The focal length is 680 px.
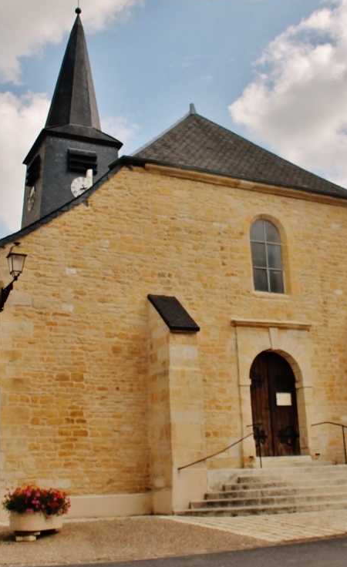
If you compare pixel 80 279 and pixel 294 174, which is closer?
pixel 80 279

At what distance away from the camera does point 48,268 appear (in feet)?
39.2

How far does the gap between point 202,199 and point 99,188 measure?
2234 mm

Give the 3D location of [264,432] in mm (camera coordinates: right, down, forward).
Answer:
(1752, 2871, 13529)

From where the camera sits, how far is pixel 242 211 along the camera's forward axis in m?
14.3

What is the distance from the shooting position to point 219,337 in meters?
13.2

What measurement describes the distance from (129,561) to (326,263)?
30.1 feet

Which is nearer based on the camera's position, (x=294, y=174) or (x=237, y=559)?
(x=237, y=559)

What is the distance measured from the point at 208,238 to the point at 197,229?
31cm

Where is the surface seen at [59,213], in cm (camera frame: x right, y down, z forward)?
(-205, -127, 1226)

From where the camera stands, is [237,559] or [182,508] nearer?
[237,559]

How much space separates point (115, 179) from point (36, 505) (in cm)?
645

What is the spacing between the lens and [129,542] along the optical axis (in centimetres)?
843

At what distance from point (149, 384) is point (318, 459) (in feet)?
12.7

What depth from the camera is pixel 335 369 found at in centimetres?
1434

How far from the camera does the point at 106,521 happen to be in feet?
34.8

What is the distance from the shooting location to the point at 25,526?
8.65 meters

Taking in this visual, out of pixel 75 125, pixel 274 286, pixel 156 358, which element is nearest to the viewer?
pixel 156 358

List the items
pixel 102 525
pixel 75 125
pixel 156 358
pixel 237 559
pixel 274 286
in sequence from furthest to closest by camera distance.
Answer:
1. pixel 75 125
2. pixel 274 286
3. pixel 156 358
4. pixel 102 525
5. pixel 237 559

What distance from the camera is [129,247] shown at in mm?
12800

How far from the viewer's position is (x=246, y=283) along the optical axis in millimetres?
13821

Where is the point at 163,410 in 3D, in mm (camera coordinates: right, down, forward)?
(-162, 2122, 11651)

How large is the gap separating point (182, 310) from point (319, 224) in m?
4.55
